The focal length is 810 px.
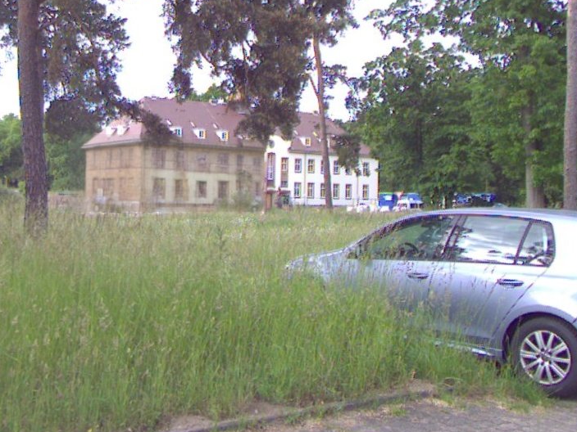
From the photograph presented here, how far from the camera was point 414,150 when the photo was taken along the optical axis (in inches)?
3328

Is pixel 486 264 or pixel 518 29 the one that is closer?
pixel 486 264

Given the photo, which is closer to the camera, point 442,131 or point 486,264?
point 486,264

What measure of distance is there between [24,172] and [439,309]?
963 cm

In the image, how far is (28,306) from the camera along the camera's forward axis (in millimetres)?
5165

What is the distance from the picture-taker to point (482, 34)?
2136 inches

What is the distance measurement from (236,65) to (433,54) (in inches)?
2924

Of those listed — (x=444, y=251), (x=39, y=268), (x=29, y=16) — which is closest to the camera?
(x=39, y=268)

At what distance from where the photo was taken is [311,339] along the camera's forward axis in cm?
625

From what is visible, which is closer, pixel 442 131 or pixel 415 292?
pixel 415 292

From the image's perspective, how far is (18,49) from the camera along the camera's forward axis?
1405cm

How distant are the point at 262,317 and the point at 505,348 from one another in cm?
198

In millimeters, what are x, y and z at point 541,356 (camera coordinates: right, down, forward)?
(1982, 1096, 7196)

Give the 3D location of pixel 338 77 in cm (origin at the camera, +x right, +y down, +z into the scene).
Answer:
(367, -1052, 6562)

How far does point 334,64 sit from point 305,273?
60.4m

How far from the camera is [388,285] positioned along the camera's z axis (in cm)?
734

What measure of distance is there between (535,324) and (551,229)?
77 centimetres

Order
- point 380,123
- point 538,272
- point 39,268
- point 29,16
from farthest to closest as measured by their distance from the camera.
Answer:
1. point 380,123
2. point 29,16
3. point 538,272
4. point 39,268

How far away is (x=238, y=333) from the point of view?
6021 millimetres

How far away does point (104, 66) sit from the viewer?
1450cm

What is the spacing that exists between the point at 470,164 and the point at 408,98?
8.41 metres

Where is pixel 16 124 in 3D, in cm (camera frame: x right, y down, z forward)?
(-499, -163, 1428)

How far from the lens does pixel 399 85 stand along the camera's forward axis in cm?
8203
